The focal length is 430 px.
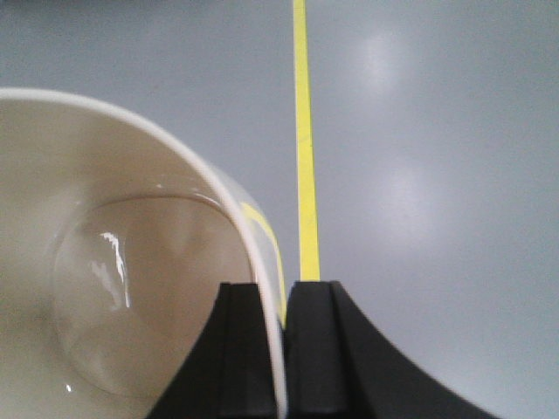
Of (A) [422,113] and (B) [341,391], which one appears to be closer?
(B) [341,391]

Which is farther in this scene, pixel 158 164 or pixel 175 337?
pixel 175 337

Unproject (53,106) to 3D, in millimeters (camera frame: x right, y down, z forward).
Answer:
(-68, -26, 132)

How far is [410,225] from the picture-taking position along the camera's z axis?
4.118 feet

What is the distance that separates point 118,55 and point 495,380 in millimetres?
1913

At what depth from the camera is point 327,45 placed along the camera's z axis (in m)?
1.851

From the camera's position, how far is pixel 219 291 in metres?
0.113

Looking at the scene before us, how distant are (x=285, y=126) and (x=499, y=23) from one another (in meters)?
1.011

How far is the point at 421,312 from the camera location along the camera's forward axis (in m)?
1.101

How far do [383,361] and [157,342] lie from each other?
149 millimetres

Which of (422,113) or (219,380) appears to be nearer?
(219,380)

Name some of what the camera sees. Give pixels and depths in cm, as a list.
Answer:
- white bin (114, 262): 20.9 cm

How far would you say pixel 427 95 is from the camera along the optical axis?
1583mm

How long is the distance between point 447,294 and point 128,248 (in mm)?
1068

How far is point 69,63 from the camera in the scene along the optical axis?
6.590 feet

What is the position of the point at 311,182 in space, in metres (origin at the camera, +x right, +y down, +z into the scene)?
(0.103, -0.037, 1.401)

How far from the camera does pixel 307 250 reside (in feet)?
4.099

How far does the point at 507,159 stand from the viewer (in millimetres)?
1355
